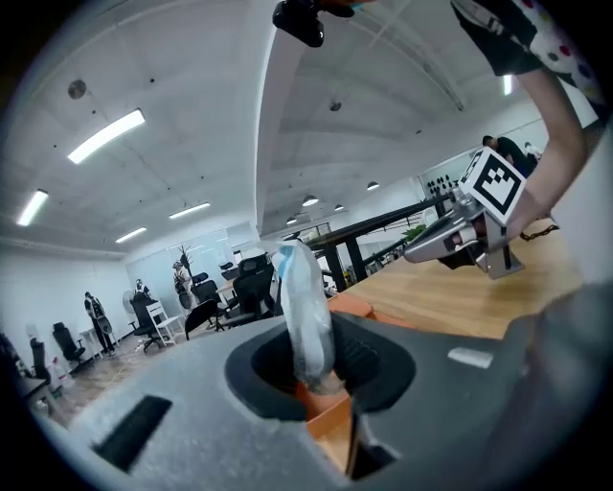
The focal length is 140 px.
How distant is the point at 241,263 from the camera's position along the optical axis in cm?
123.0

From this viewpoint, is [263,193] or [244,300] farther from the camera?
[263,193]

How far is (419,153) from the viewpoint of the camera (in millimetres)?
5114

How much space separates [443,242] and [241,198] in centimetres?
599.1

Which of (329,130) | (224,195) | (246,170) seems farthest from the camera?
(224,195)

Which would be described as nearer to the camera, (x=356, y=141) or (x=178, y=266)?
(x=178, y=266)

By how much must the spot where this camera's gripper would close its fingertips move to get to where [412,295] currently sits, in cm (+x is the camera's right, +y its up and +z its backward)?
(31.0, -11.4, -27.5)

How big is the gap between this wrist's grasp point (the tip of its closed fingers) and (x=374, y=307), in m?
0.395

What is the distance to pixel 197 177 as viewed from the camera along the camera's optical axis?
10.858 feet

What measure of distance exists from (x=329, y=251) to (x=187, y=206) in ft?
19.612

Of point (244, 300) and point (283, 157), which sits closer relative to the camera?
point (244, 300)

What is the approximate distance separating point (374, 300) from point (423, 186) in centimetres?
874.1

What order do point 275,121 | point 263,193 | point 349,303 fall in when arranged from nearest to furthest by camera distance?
point 349,303 → point 275,121 → point 263,193

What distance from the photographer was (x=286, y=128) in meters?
2.968

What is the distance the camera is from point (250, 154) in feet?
11.275

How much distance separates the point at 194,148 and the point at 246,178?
2.094 m

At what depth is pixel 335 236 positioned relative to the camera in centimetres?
78.0

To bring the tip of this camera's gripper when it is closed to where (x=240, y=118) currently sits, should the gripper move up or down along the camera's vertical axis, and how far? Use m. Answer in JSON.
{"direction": "up", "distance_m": 2.545}

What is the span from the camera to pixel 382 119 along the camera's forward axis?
327.6cm

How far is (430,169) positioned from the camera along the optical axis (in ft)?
19.016

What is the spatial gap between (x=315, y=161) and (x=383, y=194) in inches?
161.59

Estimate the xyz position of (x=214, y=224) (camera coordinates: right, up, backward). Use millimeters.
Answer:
(-3481, 640, -4633)

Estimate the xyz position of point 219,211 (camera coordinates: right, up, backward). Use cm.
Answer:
(-341.7, 117.3, -486.1)

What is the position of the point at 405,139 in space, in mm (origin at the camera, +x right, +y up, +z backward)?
(3659, 3988, -4296)

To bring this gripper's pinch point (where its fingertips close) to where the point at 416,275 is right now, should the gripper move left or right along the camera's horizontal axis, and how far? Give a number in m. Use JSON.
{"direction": "right", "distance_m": 0.408}

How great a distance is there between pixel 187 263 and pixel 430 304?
3.492 meters

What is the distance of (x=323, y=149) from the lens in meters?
4.169
